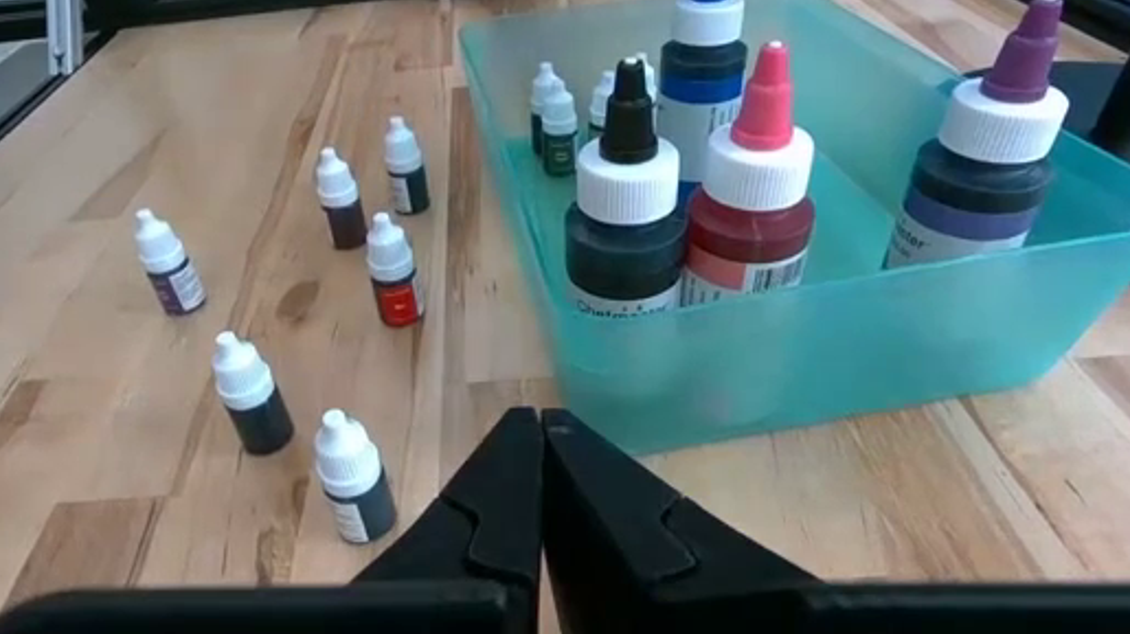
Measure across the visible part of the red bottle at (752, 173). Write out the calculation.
Actual span ~ 2.6 cm
Edge pixels: (707, 171), (808, 177)
Apparent span = sqrt((808 - 707)**2 + (177 - 171)**2) = 101 px
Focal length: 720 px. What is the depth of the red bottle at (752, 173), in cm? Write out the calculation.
Depth = focal length * actual span / apparent span = 720 * 2.6 / 101 = 18.5 cm
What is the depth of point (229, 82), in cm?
53.0
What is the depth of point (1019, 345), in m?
0.216
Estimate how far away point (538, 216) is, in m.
0.343
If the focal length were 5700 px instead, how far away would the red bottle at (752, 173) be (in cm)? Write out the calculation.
Depth = focal length * actual span / apparent span = 5700 * 2.6 / 101 = 146.7 cm
